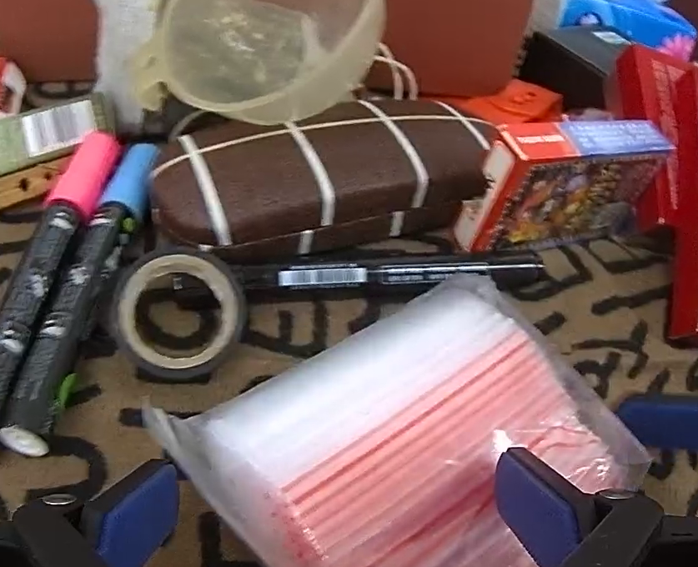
Which is nearer to us in this shot, the black pen seen at 378,275 or the translucent funnel seen at 278,16? black pen
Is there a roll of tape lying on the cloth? Yes, there is.
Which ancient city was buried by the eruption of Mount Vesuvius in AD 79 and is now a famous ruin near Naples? The city was Pompeii.
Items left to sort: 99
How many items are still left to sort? 99 items
Which is nearest the camera out of the spot at 480,126 and the brown striped hard case seen at 318,175? brown striped hard case seen at 318,175
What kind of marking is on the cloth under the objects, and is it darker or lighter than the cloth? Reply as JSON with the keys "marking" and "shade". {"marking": "letters", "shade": "darker"}
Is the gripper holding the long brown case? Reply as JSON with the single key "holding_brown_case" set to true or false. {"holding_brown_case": false}
